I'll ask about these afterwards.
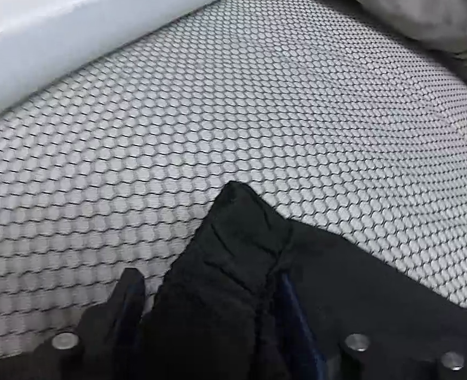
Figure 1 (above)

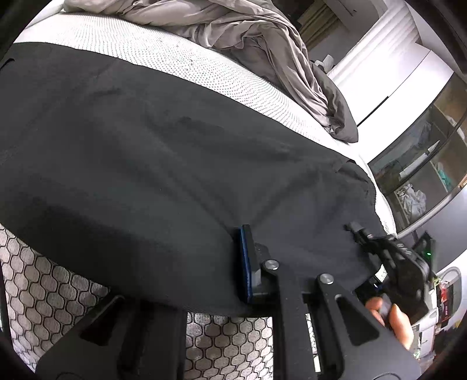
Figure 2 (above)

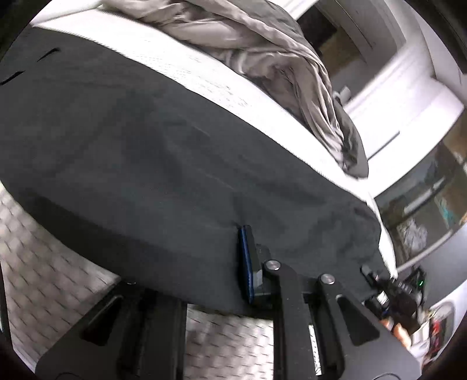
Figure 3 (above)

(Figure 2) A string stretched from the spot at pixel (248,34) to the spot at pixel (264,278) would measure 76.3cm.
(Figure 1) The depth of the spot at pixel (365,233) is 20.5cm.
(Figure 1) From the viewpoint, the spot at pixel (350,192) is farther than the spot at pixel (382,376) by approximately 15.9cm.
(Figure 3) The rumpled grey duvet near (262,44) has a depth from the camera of 50.6cm.
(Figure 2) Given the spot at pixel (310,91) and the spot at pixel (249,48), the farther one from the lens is the spot at pixel (310,91).
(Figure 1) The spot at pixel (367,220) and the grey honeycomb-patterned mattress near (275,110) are 11.3cm apart.
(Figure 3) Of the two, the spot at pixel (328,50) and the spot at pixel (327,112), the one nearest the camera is the spot at pixel (327,112).
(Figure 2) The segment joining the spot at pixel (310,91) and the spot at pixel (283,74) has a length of 18.8cm.
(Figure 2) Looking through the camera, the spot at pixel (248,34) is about 51.5cm away.
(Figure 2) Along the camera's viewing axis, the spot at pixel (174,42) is 40.2cm out.
